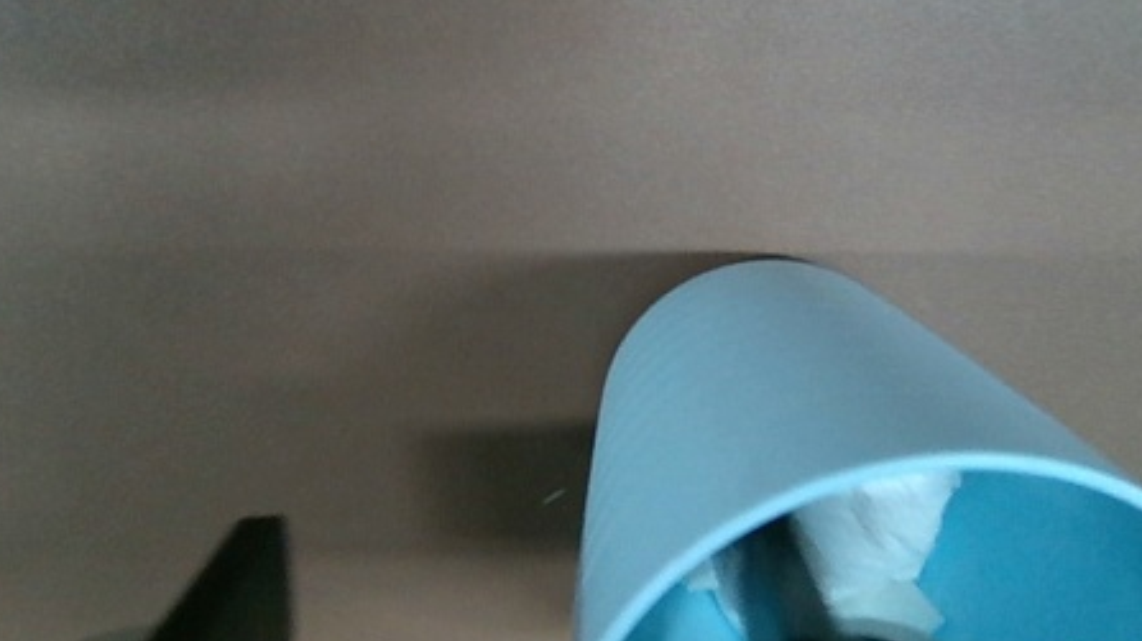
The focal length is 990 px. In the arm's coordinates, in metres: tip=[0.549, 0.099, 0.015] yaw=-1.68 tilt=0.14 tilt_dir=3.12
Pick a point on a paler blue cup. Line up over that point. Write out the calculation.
Paler blue cup: pixel (770, 386)
Spot straight below the gripper: (520, 471)
Error right in the picture ≈ 0.034 m
Error up in the picture ≈ 0.046 m
Picture right, in the arm's axes = (cos(yaw), sin(yaw)) = (cos(-1.68), sin(-1.68)) = (-0.109, -0.994)
Picture up, in the arm's axes = (-sin(yaw), cos(yaw)) = (0.994, -0.109)
Move = error right × picture right + error up × picture up = 0.034 × (-0.109, -0.994) + 0.046 × (0.994, -0.109) = (0.042, -0.039) m
Target = tip + move = (0.549, 0.099) + (0.042, -0.039) = (0.591, 0.060) m
Distance to move = √(0.042² + (-0.039)²) = 0.057 m
Lined up to begin with (within 0.02 m)? 0.057 ≥ 0.02, so no
